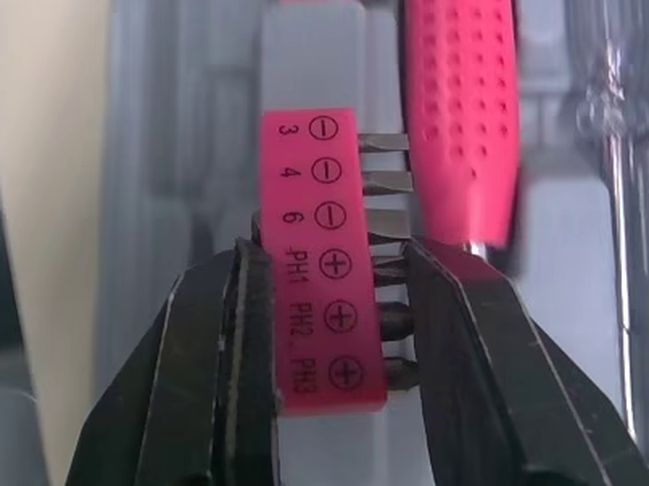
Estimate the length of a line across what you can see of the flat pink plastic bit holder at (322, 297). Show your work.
Actual size ≈ 4.7 cm
Edges: (301, 110), (335, 412)
Size in the image = √((335 - 301)² + (412 - 110)²) = 304 px
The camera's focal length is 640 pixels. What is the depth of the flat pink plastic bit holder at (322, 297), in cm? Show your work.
Depth = focal length × actual size / size in the image = 640 × 4.7 / 304 = 9.9 cm
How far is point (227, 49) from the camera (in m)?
0.140
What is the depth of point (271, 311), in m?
0.075
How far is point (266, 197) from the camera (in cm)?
9.9
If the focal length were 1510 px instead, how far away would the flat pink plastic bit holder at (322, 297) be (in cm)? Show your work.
Depth = focal length × actual size / size in the image = 1510 × 4.7 / 304 = 23.3 cm
